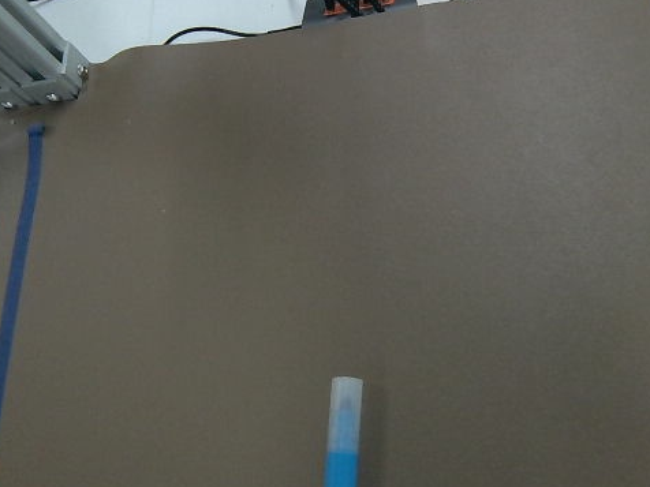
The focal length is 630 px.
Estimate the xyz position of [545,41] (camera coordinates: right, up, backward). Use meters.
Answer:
(0.131, 0.120, -0.364)

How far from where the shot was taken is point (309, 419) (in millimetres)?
324

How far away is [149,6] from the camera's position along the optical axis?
59.7 centimetres

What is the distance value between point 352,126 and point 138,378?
188mm

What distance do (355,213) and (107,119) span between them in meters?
0.186

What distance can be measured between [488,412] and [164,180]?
0.766 ft

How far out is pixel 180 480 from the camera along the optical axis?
1.083ft

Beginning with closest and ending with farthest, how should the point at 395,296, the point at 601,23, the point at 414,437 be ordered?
the point at 414,437 < the point at 395,296 < the point at 601,23

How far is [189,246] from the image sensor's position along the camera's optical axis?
375 millimetres

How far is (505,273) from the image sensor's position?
0.325 meters

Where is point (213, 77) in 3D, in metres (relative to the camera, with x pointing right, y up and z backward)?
(-0.073, 0.110, -0.413)

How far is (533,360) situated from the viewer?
0.307 meters

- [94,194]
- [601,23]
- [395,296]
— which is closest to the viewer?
[395,296]

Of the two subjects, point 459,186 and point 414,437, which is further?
point 459,186

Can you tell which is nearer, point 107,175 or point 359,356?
point 359,356

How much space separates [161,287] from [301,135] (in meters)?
0.121

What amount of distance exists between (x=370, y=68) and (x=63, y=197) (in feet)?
0.696

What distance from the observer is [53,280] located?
39.0cm

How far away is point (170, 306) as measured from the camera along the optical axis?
36.5cm

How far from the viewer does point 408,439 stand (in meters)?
0.310

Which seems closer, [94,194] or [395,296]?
[395,296]

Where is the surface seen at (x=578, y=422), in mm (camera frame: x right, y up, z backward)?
(118, -83, -294)
